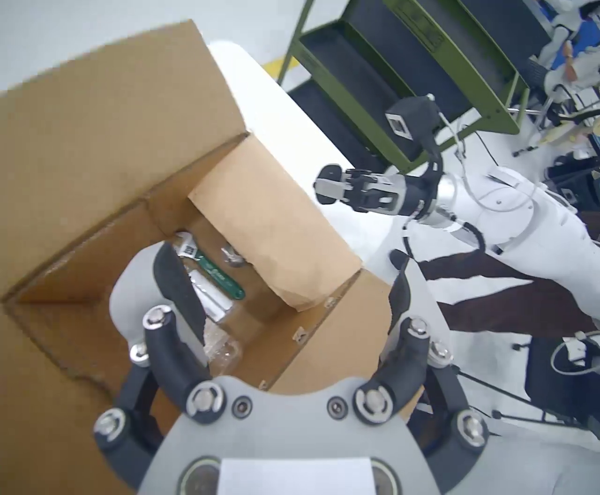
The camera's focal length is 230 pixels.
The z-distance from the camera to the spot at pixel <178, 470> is 4.8 cm.
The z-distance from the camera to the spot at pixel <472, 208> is 27.6 cm.
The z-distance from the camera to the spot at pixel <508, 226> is 27.0 cm.
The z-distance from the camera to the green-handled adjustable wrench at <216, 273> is 38.1 cm.
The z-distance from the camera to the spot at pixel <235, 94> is 47.6 cm.
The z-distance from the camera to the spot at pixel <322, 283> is 30.3 cm.
